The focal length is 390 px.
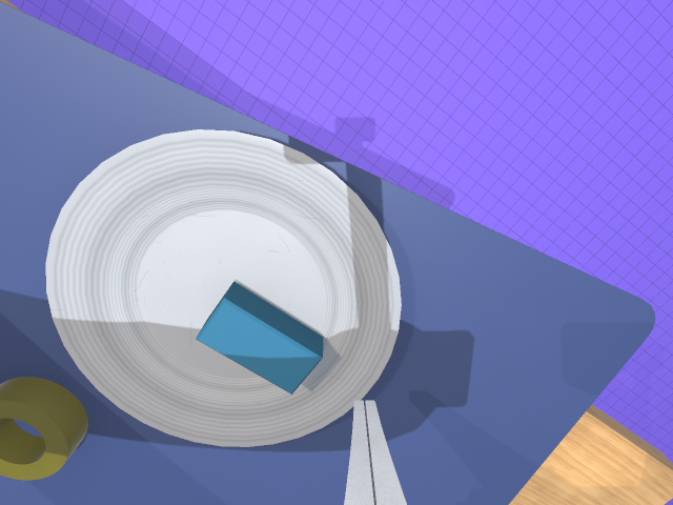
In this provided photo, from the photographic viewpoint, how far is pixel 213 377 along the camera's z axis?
0.216 m

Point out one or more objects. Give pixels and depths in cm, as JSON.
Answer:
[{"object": "plate", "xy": [182, 258], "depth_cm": 19.2}, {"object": "block", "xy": [262, 339], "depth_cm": 18.2}]

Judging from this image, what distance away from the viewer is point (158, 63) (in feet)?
2.615

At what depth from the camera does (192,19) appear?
0.771m

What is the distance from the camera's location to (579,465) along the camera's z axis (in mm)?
248

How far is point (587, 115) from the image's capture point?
838 mm

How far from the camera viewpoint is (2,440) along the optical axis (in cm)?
22.1

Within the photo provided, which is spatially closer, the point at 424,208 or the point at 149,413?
the point at 424,208

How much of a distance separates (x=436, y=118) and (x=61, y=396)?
0.807m

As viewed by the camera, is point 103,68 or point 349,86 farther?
point 349,86

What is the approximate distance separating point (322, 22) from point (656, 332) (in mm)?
1114

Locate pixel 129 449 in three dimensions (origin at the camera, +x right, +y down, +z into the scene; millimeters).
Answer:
(-125, 119, 238)

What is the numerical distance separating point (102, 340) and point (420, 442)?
187mm

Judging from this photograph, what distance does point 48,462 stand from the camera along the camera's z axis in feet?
0.709

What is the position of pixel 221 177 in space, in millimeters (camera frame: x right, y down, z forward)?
(-50, -33, 172)

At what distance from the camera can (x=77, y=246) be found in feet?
0.590

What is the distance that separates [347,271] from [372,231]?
0.97 inches
